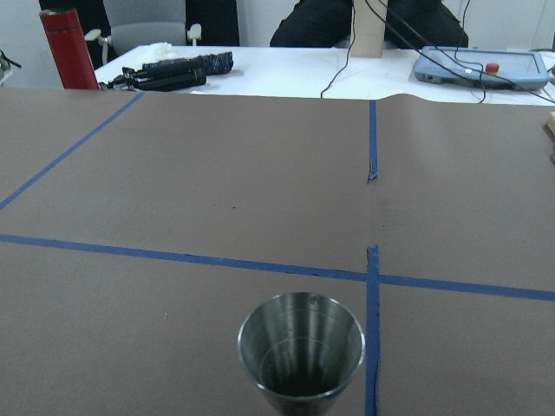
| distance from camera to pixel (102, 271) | 0.357 metres |
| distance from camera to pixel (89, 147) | 0.553 metres |
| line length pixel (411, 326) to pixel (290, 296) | 0.160 metres |
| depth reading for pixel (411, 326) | 0.297 metres |
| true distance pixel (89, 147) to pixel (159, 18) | 1.944 metres |
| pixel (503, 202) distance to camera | 0.418 metres |
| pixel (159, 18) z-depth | 2.198 metres |
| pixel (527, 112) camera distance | 0.594 metres |
